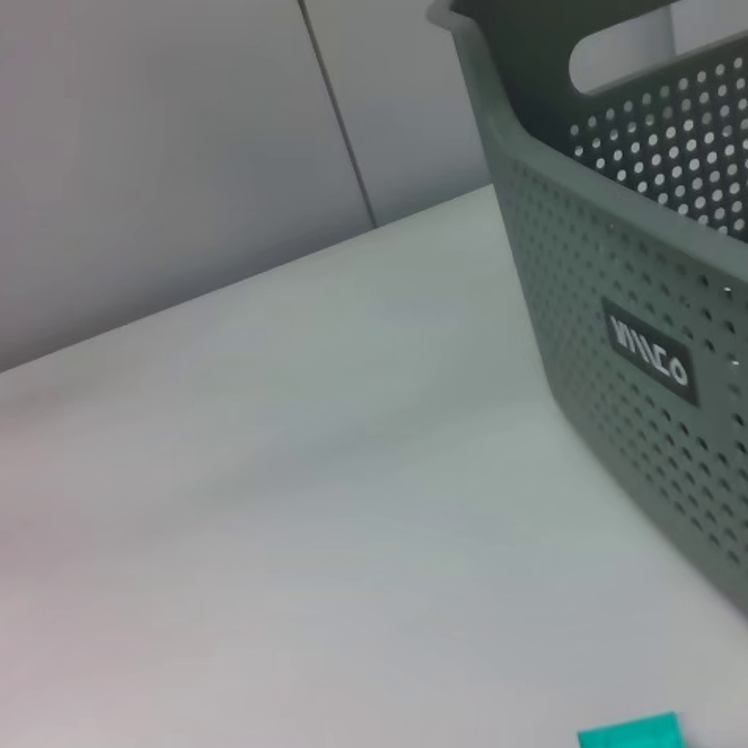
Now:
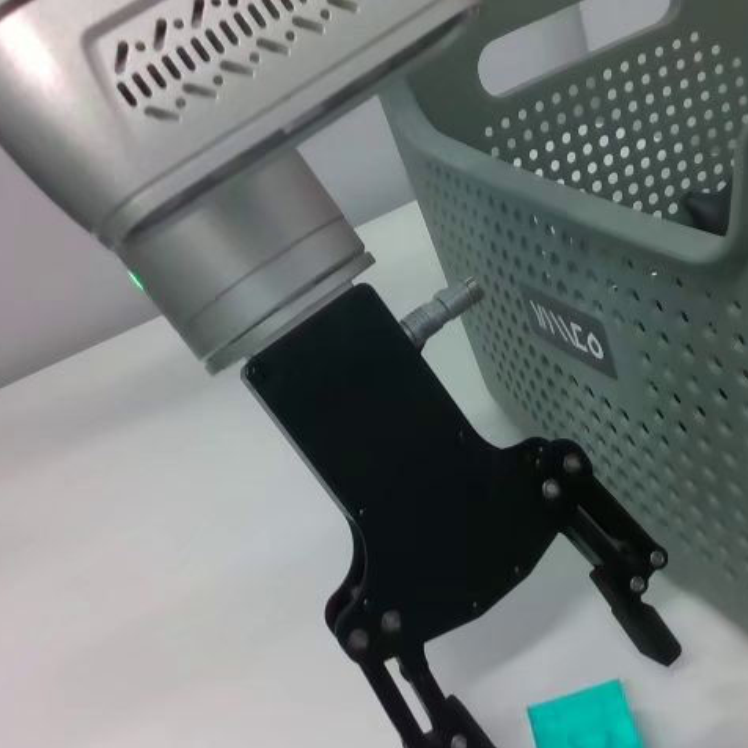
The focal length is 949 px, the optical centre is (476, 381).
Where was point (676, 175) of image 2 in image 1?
out of view
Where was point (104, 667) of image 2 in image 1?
[155, 642]
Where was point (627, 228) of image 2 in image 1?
[732, 262]
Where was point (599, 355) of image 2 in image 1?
[682, 382]
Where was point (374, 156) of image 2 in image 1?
[448, 139]
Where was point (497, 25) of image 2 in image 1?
[592, 22]
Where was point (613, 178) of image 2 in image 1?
[697, 183]
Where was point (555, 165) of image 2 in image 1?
[639, 167]
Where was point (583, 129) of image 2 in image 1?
[671, 132]
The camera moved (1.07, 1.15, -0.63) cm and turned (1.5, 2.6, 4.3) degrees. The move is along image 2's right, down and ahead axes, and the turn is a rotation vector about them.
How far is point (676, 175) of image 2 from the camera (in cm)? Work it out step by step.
Same point in image 1: out of view, so can't triangulate
Estimated depth ≈ 50.8 cm
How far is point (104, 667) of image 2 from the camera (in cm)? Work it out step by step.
Same point in image 1: (155, 642)
Lens distortion: small
Corrected for the turn = (155, 642) rotated by (-1.5, -2.6, -4.3) degrees = (126, 699)
Parallax in y = 699 - 667 = 32 px
Pixels from centre = 699 - 381 = 318 px
Depth = (focal length · move down - pixels from centre · move ahead) / parallax = (949 · 1.15 - 318 · (-0.63)) / 32 = (1091.35 - (-200.34)) / 32 = 1291.69 / 32 = 40.4 cm
